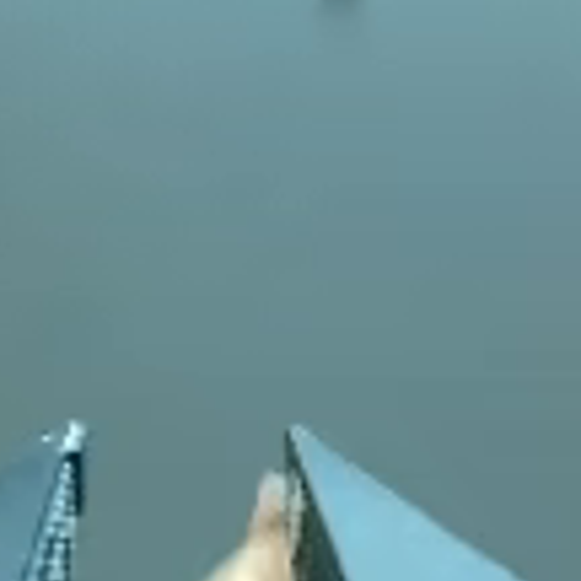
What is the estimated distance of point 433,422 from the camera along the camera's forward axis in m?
0.392

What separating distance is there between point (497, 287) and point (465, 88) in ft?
0.235

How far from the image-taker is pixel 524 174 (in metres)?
0.416

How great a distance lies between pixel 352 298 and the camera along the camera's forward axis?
16.03 inches

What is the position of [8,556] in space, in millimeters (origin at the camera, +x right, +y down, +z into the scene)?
(-29, 27, 122)

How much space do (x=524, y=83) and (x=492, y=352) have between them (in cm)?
9.4

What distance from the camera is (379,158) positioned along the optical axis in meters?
0.422

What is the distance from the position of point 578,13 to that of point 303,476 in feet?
1.048

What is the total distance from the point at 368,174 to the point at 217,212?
5.2cm

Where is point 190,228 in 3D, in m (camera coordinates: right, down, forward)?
(-0.034, -0.021, 0.420)

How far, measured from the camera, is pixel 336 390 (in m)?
0.397

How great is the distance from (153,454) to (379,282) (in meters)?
0.092

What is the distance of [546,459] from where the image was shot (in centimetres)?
38.6

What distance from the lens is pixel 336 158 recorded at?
1.389ft

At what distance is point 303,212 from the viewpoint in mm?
418

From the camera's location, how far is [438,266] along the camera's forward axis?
1.339 feet

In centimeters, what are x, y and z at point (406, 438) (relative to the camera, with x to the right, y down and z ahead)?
(3.6, 4.6, 39.1)

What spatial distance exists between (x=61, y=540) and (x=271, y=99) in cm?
30.2
